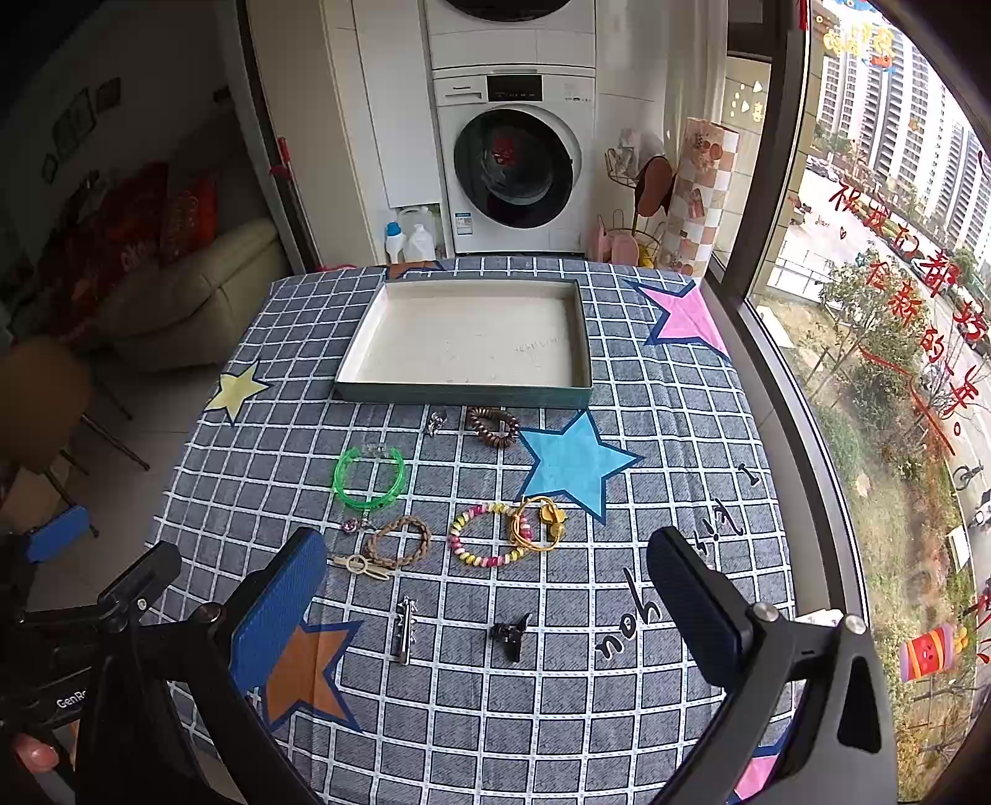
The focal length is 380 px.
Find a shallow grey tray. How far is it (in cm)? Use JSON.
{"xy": [445, 339], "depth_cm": 49.5}
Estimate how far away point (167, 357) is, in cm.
115.6
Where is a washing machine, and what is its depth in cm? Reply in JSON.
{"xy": [518, 129], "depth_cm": 102.5}
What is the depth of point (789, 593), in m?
0.27
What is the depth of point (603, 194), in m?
1.32
